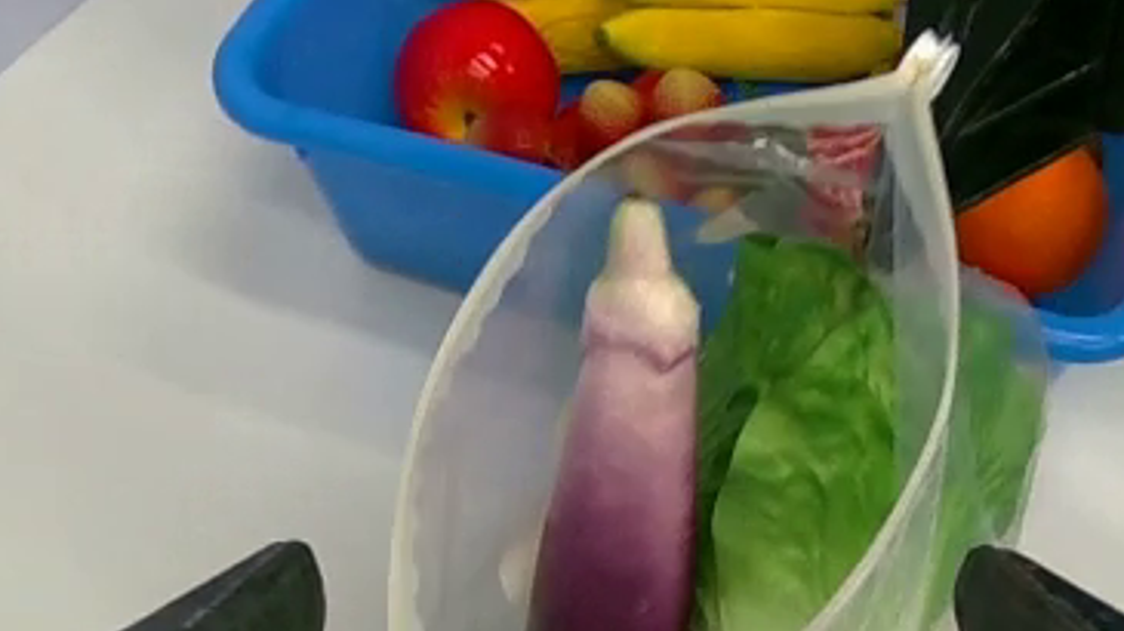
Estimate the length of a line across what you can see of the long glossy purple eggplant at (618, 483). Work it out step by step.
Actual size ≈ 3.5 cm
Edges: (555, 476), (693, 492)
Size in pixels = √((693 - 555)² + (492 - 476)²) = 139 px
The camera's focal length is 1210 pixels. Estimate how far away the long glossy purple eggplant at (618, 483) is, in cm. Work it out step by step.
Depth = focal length × actual size / size in pixels = 1210 × 3.5 / 139 = 30.5 cm
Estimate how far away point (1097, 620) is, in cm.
11.7
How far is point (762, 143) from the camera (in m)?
0.289
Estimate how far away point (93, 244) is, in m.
0.599
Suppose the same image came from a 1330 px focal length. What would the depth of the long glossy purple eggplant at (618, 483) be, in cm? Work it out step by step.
Depth = focal length × actual size / size in pixels = 1330 × 3.5 / 139 = 33.5 cm
